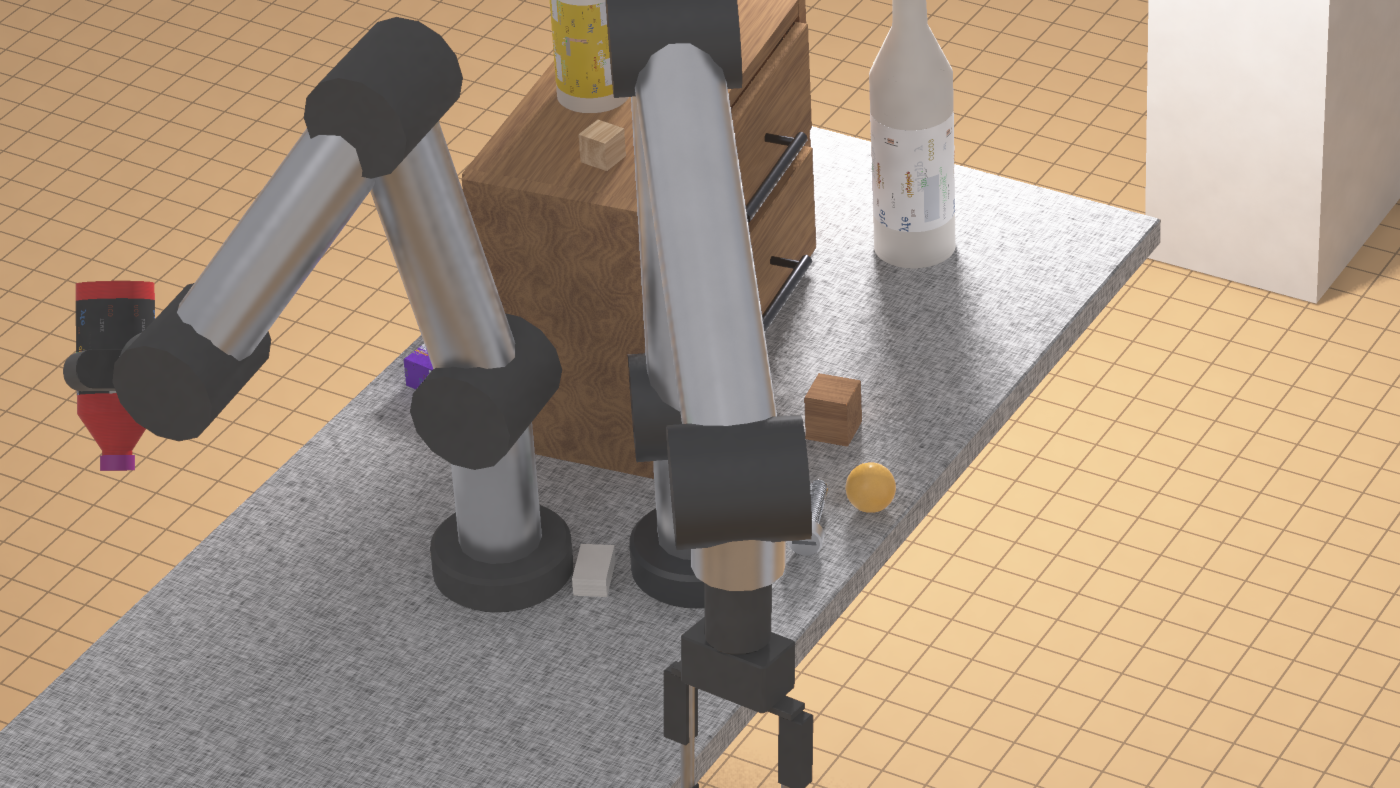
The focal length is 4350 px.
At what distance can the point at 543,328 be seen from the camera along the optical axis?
3.717 m

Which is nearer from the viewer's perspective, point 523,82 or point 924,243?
point 924,243

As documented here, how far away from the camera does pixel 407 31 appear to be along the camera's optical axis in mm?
3424

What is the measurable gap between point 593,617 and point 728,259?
0.581 meters

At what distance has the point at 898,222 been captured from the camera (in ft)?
13.075

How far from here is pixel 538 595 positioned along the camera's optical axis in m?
3.622

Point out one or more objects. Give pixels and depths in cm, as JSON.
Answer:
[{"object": "block", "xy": [602, 145], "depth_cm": 364.5}]

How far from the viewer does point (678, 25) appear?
3193 millimetres

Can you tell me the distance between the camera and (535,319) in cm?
371.5

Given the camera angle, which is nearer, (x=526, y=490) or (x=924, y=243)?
(x=526, y=490)

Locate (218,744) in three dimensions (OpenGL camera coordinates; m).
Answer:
(-0.388, -0.282, -3.504)

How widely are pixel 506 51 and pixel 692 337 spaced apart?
248.3 centimetres

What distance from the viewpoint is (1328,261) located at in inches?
196.27

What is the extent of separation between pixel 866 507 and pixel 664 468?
21.4cm

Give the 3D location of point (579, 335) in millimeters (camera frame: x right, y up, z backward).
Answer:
(-103, 50, -3706)

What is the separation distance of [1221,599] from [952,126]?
82.7 centimetres

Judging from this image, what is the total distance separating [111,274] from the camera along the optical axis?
5.160 meters
